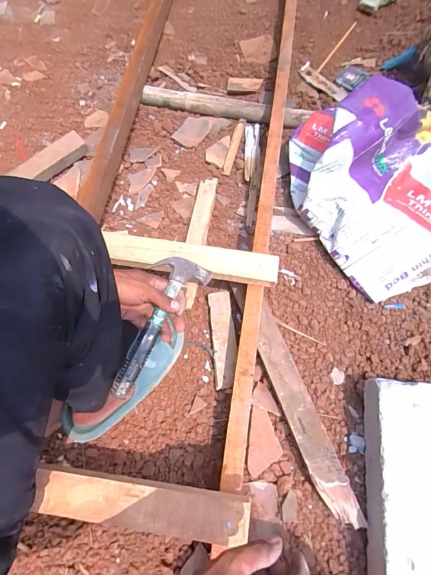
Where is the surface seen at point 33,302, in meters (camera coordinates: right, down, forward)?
(-0.137, 0.011, 0.232)

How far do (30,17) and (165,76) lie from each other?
578 millimetres

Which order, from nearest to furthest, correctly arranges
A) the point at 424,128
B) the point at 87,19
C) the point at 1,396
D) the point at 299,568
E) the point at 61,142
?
the point at 1,396
the point at 299,568
the point at 424,128
the point at 61,142
the point at 87,19

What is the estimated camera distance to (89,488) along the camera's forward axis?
472 millimetres

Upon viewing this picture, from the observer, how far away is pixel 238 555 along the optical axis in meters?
0.308

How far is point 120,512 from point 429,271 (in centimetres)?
75.7

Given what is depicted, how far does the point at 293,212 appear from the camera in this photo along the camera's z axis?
79.1 cm

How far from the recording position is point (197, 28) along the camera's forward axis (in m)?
1.021

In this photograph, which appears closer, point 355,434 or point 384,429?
point 384,429

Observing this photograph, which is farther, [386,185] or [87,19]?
[87,19]

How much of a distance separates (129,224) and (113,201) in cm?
8.2

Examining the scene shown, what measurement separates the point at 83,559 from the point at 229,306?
0.515 m

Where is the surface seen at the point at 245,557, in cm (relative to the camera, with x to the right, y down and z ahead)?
(2.8, 25.6, 30.9)

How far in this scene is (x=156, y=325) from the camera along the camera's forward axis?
1.520 feet

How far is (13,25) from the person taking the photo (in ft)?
3.357

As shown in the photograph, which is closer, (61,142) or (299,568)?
(299,568)

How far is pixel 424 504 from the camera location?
0.501m

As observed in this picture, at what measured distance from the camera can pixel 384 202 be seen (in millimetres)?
705

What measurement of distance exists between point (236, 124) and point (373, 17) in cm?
59.5

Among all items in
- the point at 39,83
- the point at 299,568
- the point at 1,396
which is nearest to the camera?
the point at 1,396

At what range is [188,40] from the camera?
1.017 m

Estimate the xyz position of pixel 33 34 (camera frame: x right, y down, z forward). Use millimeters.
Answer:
(-627, -870, 1026)

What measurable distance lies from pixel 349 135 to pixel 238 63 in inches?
20.80
